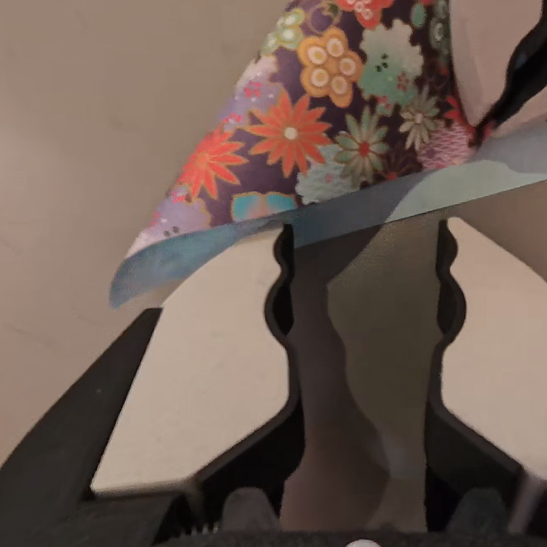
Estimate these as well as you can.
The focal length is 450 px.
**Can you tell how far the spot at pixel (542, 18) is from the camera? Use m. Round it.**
0.09 metres

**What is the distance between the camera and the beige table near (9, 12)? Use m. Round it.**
0.20 metres

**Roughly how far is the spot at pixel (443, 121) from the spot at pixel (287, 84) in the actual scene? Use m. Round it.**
0.05 metres

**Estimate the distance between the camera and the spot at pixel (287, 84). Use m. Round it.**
0.11 metres

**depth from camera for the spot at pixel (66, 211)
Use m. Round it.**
0.18 metres

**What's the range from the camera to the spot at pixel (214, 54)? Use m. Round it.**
0.17 metres

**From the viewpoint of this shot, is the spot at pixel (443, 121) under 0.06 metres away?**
nope

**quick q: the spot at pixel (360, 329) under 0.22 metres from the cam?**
yep

